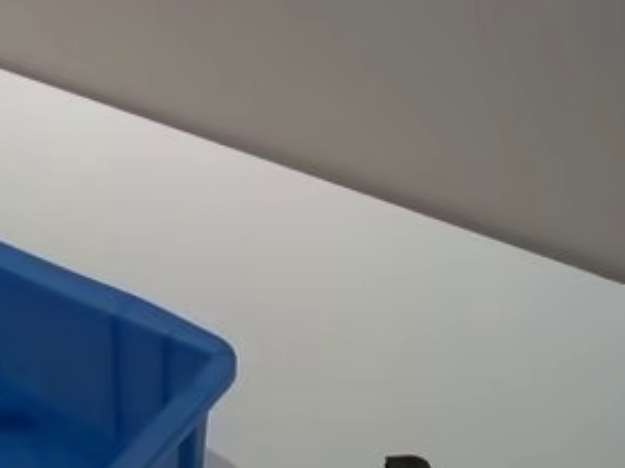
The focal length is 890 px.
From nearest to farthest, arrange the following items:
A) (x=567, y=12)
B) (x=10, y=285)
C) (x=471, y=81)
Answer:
1. (x=10, y=285)
2. (x=567, y=12)
3. (x=471, y=81)

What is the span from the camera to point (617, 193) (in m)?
0.502

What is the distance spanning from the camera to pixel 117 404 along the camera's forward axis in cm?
35.2

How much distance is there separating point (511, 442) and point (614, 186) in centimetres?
17.0

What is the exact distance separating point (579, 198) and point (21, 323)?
1.030 feet

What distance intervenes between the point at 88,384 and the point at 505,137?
0.280 metres

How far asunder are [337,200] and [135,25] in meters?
0.186

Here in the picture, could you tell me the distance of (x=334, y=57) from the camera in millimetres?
539

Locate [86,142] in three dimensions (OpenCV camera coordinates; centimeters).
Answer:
(-15.3, -6.2, 58.3)

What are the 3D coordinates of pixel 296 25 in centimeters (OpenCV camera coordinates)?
(-1.1, -12.5, 54.1)

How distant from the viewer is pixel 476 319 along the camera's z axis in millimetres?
470

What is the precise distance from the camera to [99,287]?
0.340m

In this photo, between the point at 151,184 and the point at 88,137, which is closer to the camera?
the point at 151,184

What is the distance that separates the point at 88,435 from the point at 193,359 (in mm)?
77

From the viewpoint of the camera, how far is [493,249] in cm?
52.4

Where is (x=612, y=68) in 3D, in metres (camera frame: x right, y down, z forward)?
(0.148, -0.083, 0.472)

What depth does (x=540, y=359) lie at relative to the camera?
1.474 ft

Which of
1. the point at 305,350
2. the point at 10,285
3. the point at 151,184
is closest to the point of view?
the point at 10,285

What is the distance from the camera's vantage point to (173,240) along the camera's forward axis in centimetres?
49.8

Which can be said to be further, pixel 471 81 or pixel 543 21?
pixel 471 81

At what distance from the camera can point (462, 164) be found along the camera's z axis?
1.755 feet

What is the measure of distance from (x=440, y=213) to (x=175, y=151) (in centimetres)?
17.4

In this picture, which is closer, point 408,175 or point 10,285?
point 10,285
